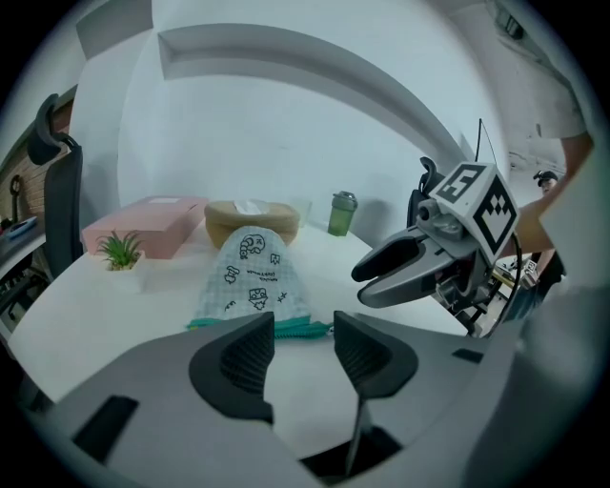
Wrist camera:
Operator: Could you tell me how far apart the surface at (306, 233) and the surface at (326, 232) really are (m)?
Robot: In the real scene, the surface at (306, 233) and the surface at (326, 232) are separated by 0.085 m, point to point.
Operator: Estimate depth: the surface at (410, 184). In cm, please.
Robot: Along the camera's viewing axis, the surface at (410, 184) is 76.5 cm out.
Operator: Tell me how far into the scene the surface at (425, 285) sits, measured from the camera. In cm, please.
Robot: The camera is separated from the surface at (425, 285) by 11.8 cm.
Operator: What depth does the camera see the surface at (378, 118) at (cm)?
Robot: The distance between the lens and the surface at (378, 118) is 54.3 cm.
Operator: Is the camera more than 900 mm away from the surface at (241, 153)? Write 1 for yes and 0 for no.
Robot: 0
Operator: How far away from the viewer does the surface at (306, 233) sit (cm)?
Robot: Along the camera's viewing axis, the surface at (306, 233) is 47.1 cm out.
